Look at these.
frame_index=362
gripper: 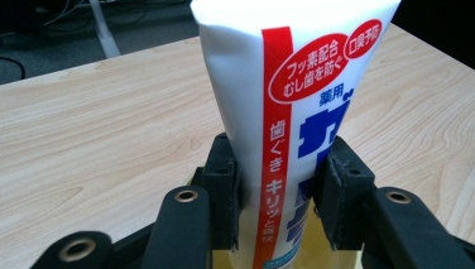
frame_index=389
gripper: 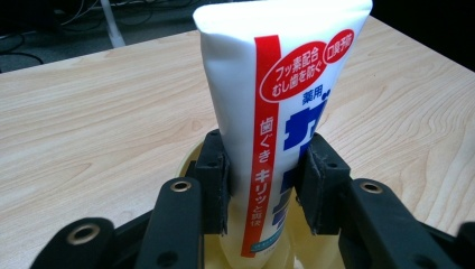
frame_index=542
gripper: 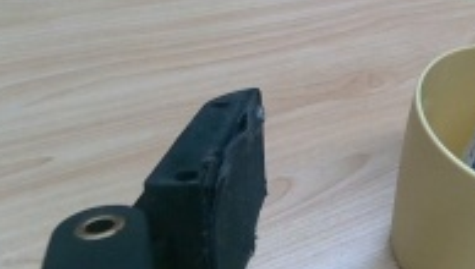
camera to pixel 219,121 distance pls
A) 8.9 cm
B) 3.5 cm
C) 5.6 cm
A
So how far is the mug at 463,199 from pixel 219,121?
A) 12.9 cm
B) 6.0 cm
A
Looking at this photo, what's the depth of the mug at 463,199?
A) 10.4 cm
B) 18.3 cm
B
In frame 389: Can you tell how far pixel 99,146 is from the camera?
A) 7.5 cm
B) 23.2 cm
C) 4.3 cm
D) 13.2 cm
B
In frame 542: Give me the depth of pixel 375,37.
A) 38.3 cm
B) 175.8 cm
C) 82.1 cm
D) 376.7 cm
A
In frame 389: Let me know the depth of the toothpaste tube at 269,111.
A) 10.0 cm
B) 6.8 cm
B
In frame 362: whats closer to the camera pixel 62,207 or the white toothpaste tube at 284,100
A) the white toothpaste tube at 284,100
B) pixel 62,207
A
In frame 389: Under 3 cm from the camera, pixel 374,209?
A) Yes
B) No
B
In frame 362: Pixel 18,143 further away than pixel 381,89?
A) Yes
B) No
B
